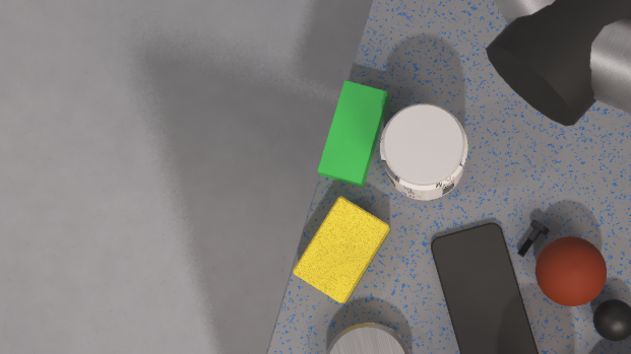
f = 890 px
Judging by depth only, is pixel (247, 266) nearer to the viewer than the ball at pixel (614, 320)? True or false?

false

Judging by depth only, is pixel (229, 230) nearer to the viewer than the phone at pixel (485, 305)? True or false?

false

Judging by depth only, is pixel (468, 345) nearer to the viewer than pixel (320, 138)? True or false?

true

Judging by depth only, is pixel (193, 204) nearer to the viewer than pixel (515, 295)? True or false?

false

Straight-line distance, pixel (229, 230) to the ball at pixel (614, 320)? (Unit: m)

Around 1.106 m.

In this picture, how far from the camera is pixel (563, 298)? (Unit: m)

I'd say 0.823 m.

